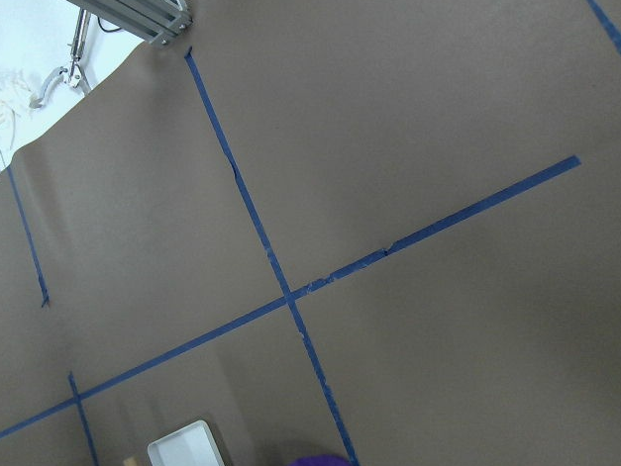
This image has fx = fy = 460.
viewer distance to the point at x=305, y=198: 0.521 metres
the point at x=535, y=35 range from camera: 0.418 metres
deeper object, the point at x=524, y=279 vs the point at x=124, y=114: the point at x=124, y=114
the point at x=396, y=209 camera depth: 0.475 metres
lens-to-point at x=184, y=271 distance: 0.599 metres
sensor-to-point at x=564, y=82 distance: 0.408 metres
